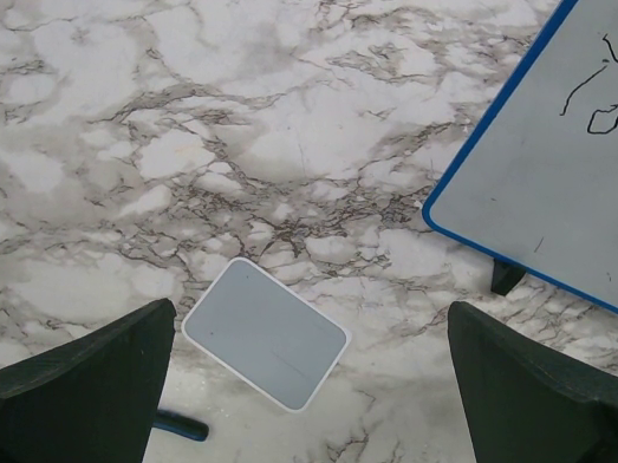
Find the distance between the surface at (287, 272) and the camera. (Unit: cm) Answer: about 35.6 centimetres
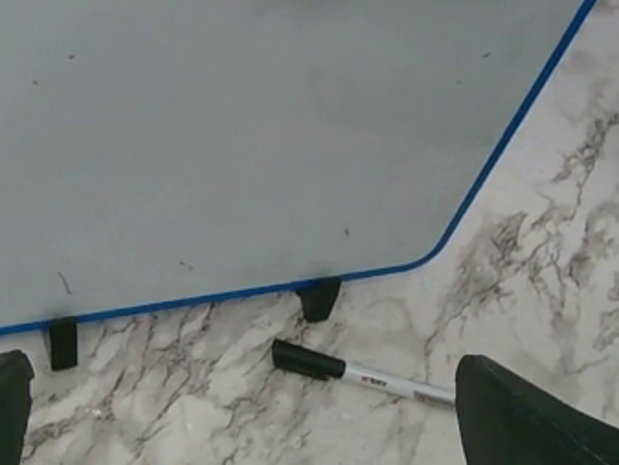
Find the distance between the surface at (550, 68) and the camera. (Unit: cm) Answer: about 32.8 centimetres
